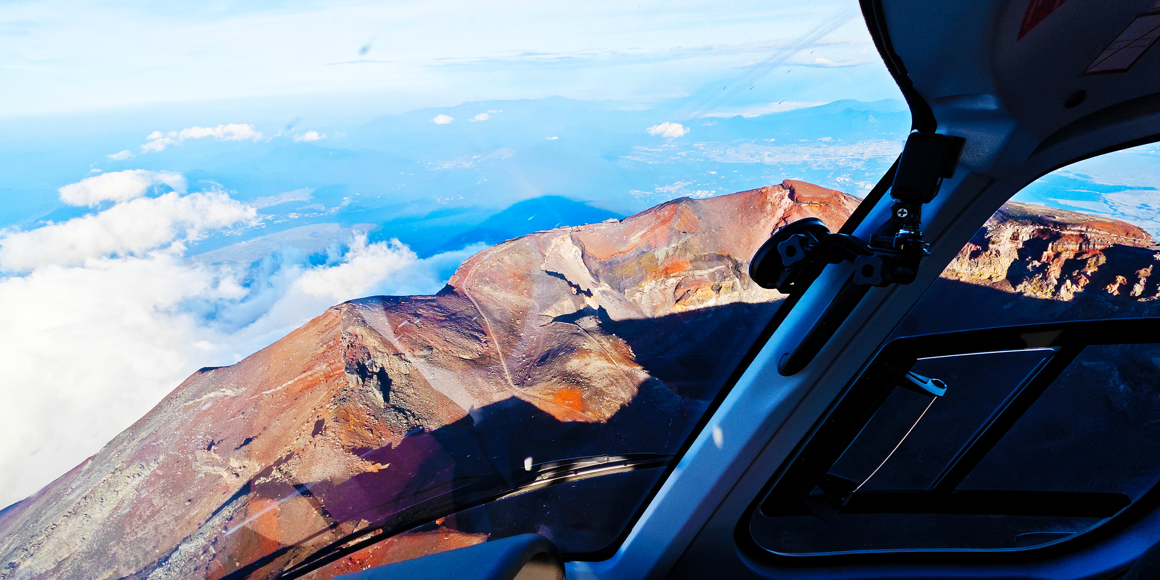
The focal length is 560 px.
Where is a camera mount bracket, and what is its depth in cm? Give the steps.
Location: (882, 246)
Endpoints: (770, 288), (961, 153)
Size in the image = sqrt((961 - 770)^2 + (288 - 153)^2) = 234 px
True size ≈ 21.0 cm
Distance from the camera = focal length * true size / size in the image = 560 * 21.0 / 234 = 50.3 cm
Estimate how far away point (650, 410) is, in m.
0.737
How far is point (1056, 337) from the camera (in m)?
0.608
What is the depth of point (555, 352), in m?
0.735
